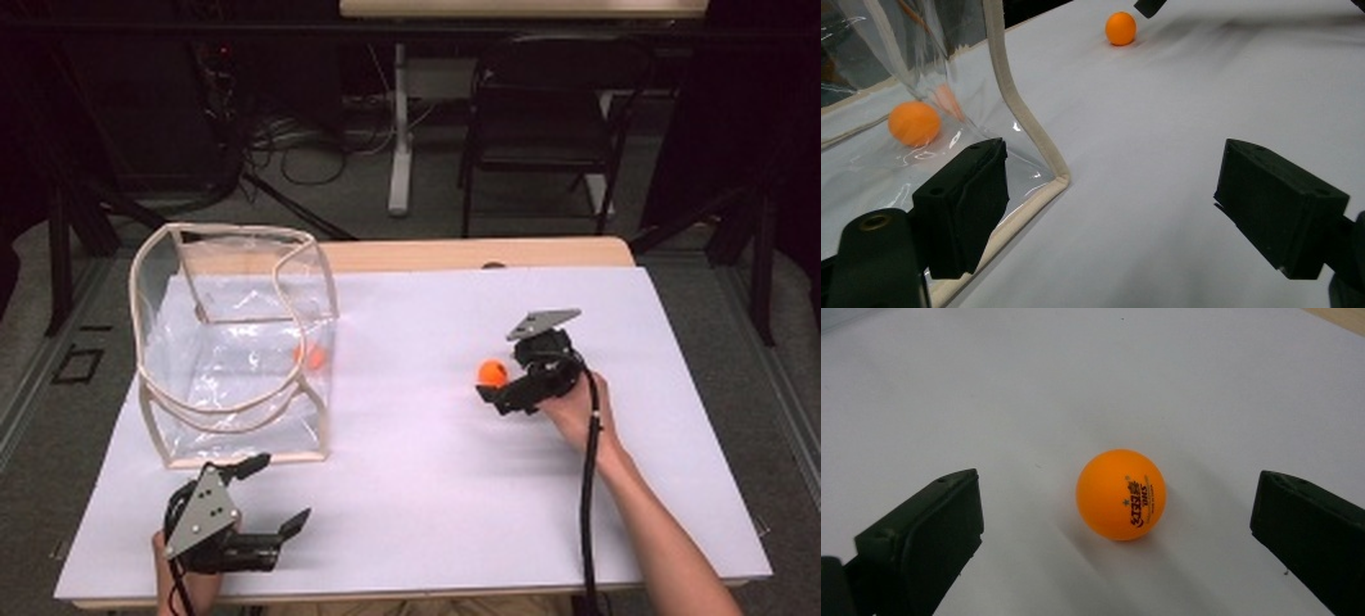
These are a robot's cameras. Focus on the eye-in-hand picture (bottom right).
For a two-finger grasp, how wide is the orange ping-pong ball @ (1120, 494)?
Approximately 3.7 cm.

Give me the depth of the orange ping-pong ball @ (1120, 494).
10.7 cm from the camera.

